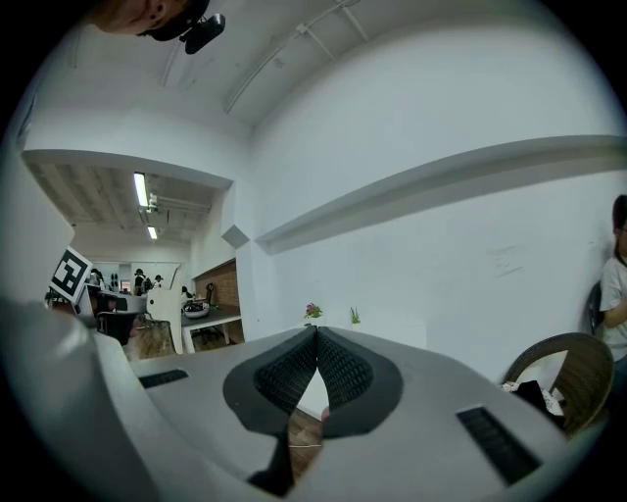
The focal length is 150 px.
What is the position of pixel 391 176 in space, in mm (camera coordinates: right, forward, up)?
(358, 608, 358)

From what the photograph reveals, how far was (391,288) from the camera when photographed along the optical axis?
734 mm

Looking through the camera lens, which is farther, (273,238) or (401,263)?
(273,238)

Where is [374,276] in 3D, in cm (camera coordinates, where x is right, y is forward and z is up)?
(33.5, 79.6, -13.0)

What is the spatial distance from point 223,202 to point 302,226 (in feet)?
3.679

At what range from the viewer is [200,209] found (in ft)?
9.921

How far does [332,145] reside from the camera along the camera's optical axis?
811 millimetres

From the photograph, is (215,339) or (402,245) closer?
(402,245)

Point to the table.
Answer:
(392, 337)

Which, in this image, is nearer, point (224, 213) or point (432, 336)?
point (432, 336)

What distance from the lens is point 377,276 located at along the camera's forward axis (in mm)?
784

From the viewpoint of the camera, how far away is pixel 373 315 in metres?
0.784

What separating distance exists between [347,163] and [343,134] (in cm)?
22.8

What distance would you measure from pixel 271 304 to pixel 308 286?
50.4 centimetres

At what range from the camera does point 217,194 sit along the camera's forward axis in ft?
8.858

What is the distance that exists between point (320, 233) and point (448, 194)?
2.634ft

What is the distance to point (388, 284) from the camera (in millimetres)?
745

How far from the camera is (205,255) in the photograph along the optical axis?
3072mm
